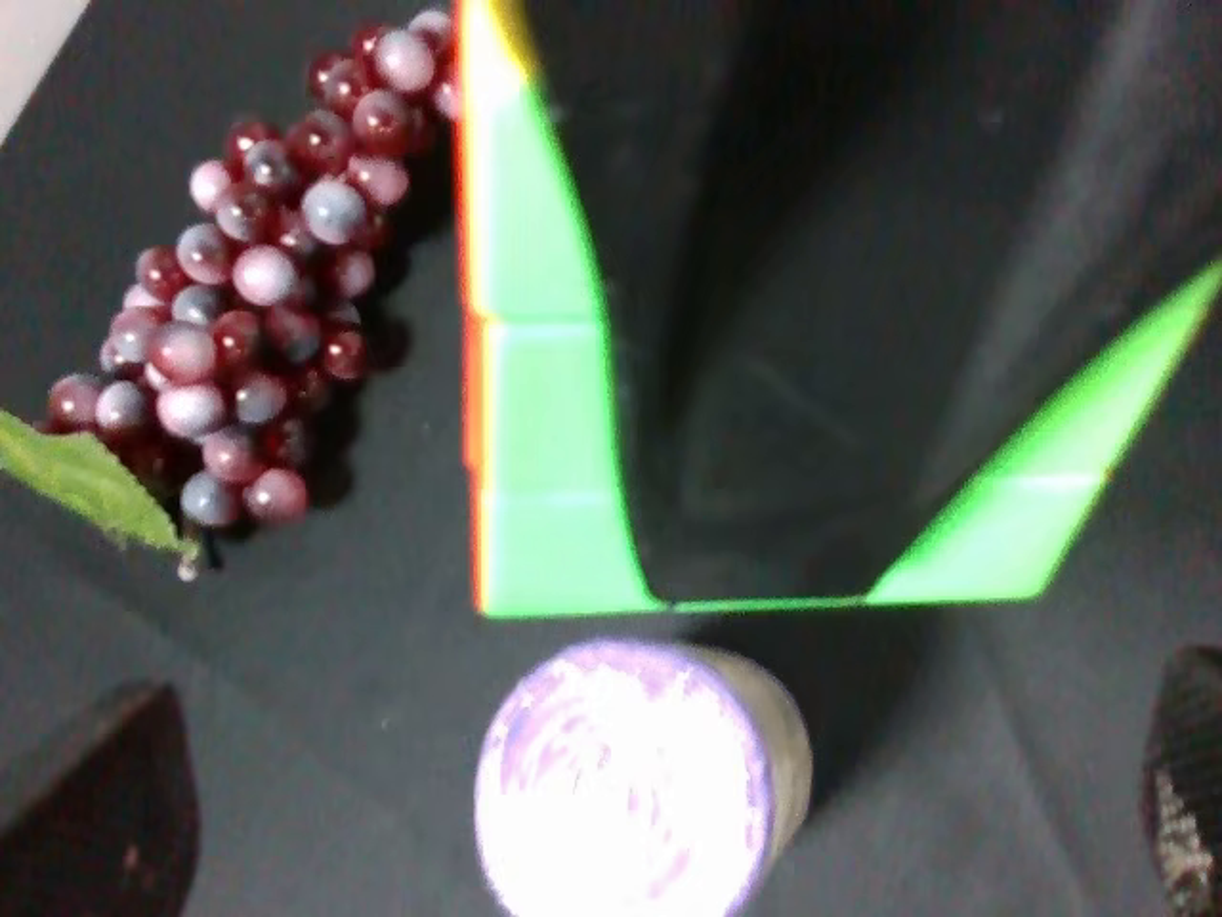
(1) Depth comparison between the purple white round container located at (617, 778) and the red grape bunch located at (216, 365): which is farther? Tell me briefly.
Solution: The red grape bunch is further away.
